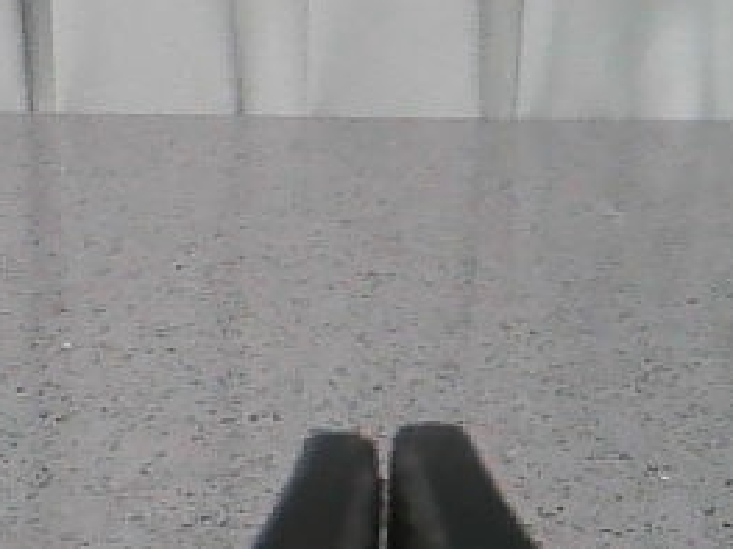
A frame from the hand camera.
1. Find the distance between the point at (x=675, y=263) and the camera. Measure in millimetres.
About 565 mm
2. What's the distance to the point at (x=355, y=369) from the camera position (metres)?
About 0.468 m
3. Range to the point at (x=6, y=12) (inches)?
About 29.4 in
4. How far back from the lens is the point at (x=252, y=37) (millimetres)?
About 768 mm
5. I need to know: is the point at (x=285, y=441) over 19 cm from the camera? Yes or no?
Yes
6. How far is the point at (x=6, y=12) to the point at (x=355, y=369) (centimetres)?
About 38.2 cm
